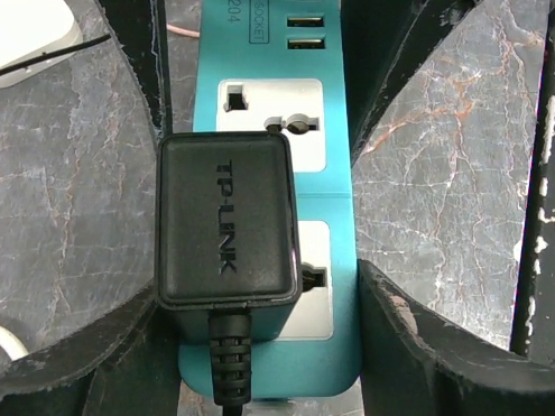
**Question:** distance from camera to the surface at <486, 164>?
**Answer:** 0.262 metres.

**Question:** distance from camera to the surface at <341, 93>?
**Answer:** 0.154 metres.

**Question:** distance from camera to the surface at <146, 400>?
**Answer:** 0.096 metres.

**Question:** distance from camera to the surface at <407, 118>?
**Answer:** 0.274 metres.

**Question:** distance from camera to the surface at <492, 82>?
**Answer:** 0.285 metres.

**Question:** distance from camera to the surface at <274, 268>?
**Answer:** 0.085 metres.

